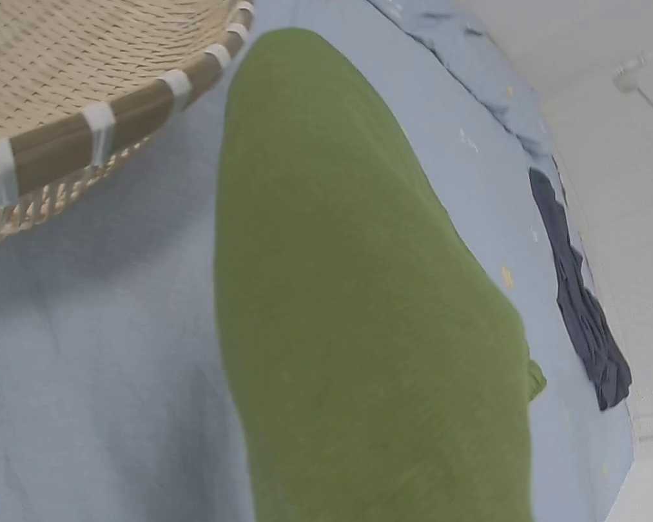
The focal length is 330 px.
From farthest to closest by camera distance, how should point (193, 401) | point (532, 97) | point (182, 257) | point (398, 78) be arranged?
1. point (532, 97)
2. point (398, 78)
3. point (182, 257)
4. point (193, 401)

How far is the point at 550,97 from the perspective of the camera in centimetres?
120.2

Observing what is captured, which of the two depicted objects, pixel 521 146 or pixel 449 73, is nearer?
pixel 449 73

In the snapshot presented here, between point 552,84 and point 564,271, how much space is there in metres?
1.220

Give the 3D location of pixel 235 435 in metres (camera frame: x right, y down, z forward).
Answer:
(-0.045, 0.075, 0.140)

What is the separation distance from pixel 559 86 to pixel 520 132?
33.52 inches

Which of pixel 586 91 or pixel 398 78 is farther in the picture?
pixel 586 91

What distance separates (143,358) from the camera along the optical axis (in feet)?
0.452

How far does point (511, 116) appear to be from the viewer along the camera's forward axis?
732 millimetres

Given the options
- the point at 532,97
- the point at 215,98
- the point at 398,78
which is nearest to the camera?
the point at 215,98

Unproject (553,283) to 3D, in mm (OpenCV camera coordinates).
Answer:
(421, 27, 535)

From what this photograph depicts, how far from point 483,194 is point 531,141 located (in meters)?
0.517

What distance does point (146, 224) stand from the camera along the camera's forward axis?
6.44 inches

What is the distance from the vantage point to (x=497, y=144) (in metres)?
0.635

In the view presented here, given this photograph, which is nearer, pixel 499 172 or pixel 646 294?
pixel 499 172

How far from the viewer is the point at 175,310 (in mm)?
155

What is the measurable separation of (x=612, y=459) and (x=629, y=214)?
0.817 meters

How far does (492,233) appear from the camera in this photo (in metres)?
0.420

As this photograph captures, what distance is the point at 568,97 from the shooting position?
112.6 centimetres

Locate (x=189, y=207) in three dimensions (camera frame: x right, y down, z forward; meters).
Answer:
(-0.072, -0.029, 0.180)

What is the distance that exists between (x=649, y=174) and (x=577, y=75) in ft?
2.165

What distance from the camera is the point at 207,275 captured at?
0.558 feet

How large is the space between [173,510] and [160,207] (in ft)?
0.447
